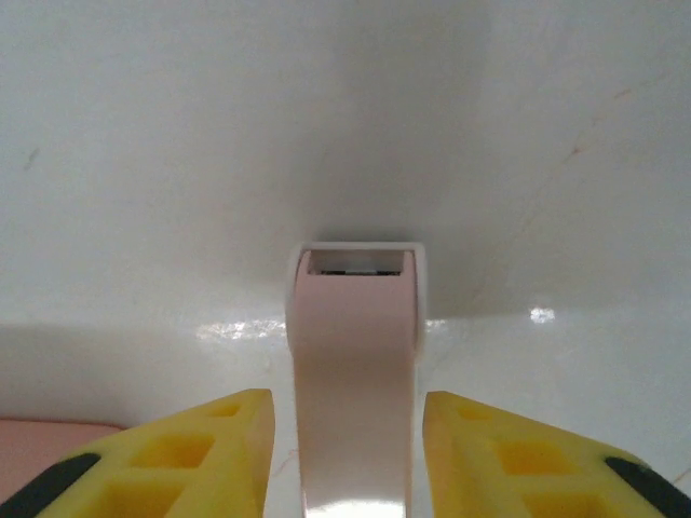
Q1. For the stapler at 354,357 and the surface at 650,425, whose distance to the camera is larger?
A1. surface at 650,425

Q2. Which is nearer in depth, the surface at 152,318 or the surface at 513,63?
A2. surface at 513,63

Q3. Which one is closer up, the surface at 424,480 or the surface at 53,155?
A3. surface at 53,155

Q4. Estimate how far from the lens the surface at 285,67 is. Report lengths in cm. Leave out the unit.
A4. 8.5

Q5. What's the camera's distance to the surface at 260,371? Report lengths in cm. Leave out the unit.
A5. 12.3

